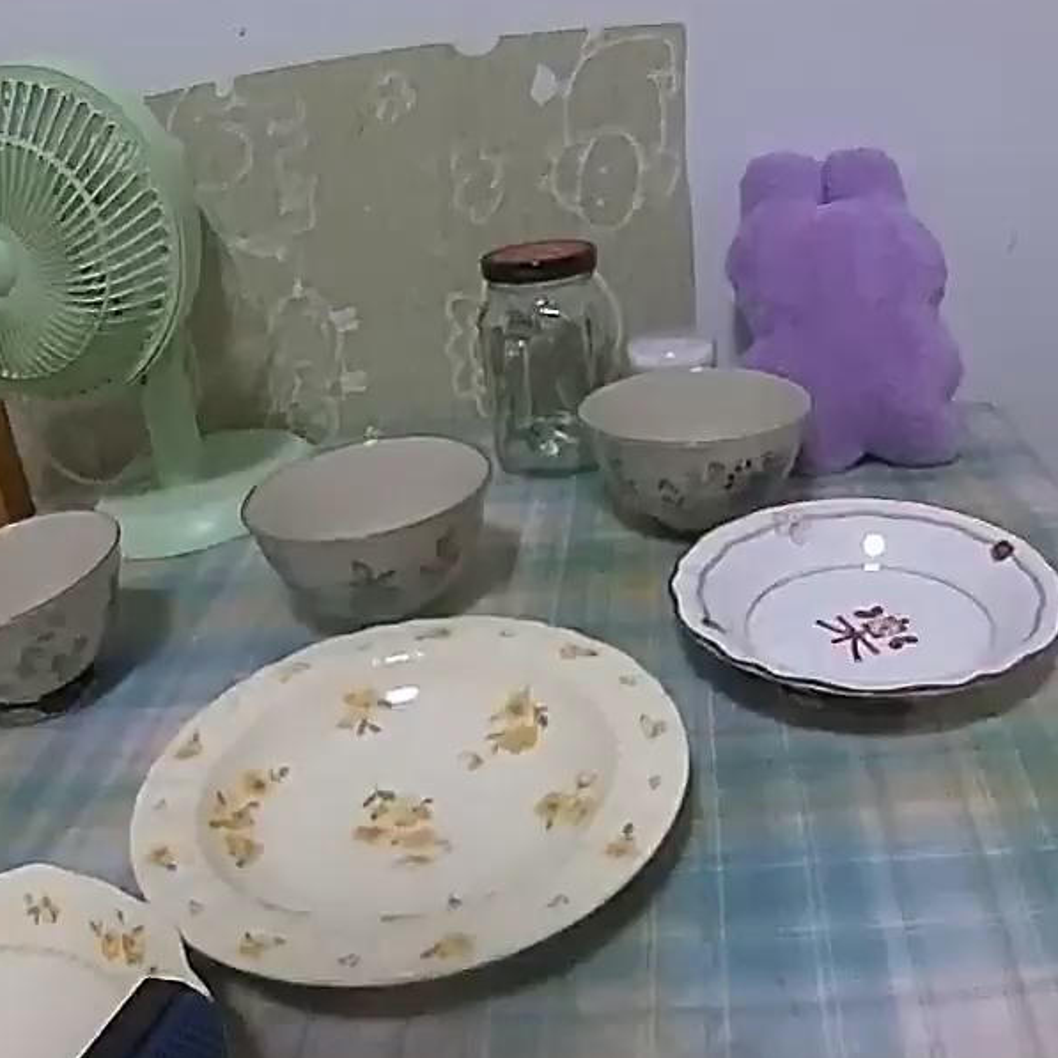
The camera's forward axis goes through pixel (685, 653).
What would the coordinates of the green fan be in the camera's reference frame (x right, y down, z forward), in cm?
(-33.4, -24.4, 46.5)

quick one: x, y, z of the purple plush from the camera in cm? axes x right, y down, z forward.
(9.1, -25.4, 62.7)

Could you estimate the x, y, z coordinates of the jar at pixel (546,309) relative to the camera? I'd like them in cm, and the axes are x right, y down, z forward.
(-8.0, -21.9, 61.8)

